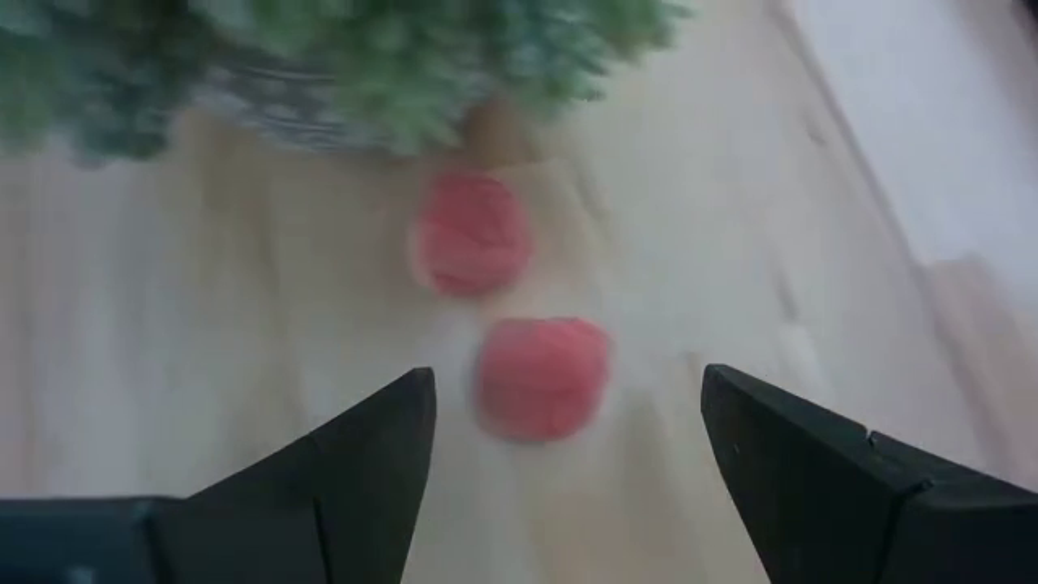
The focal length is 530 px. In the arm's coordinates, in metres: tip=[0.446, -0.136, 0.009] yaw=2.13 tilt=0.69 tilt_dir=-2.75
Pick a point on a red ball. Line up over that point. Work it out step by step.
Red ball: at (542, 375)
Where the gripper would land: (555, 393)
Error right in the image ~ -0.002 m
Error up in the image ~ 0.004 m
Image right, in the arm's axes = (cos(yaw), sin(yaw)) = (cos(2.13), sin(2.13)) = (-0.531, 0.848)
Image up, in the arm's axes = (-sin(yaw), cos(yaw)) = (-0.848, -0.531)
Move = error right * image right + error up * image up = -0.002 * (-0.531, 0.848) + 0.004 * (-0.848, -0.531) = (-0.002, -0.004) m
Goal = tip + move = (0.446, -0.136) + (-0.002, -0.004) = (0.444, -0.140) m
Length of the move = sqrt((-0.002)**2 + (-0.004)**2) = 0.004 m
Lined up before moving (within 0.02 m)? 0.004 < 0.02, so yes
